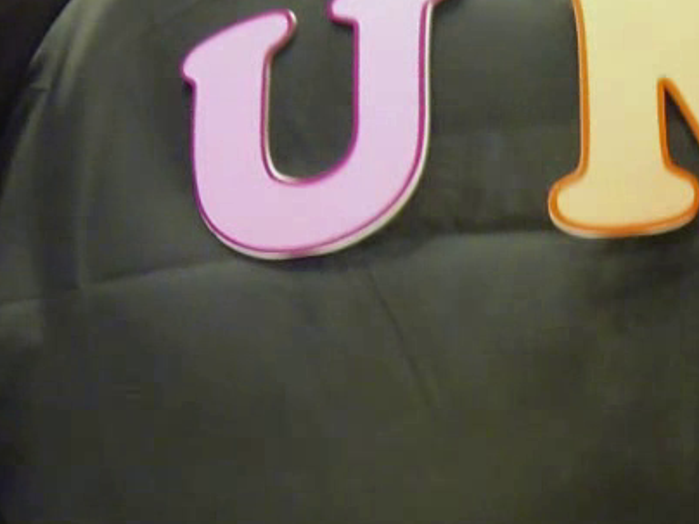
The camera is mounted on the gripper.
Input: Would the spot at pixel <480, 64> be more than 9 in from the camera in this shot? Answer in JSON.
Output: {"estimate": true}
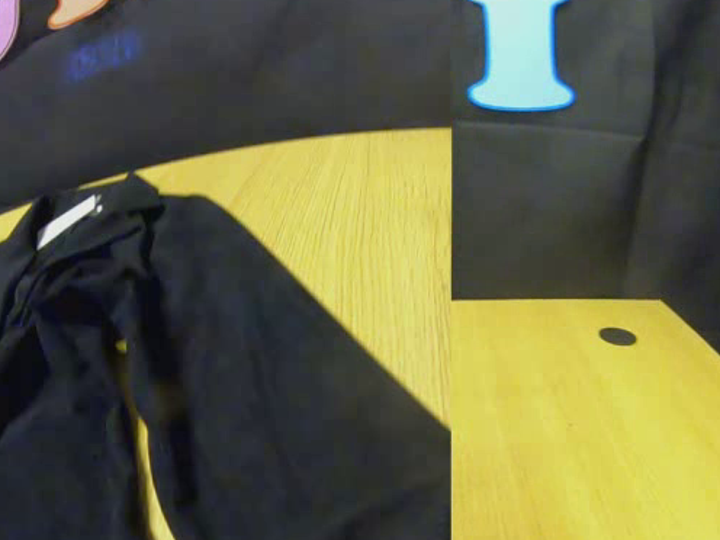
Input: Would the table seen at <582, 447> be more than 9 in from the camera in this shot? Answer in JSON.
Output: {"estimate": true}
